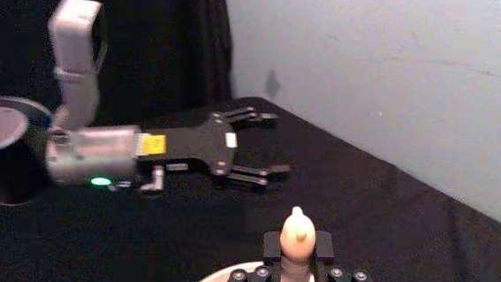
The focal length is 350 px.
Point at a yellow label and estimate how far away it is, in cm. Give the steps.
Pixel: (154, 145)
Edges: (142, 145), (165, 144)
Apparent size = √((165 − 142)² + (145 − 144)²) = 23 px
True size ≈ 2.2 cm
Depth = focal length × true size ÷ apparent size = 350 × 2.2 ÷ 23 = 33.5 cm
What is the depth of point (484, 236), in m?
0.399
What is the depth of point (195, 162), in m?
0.343
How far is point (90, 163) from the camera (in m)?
0.320
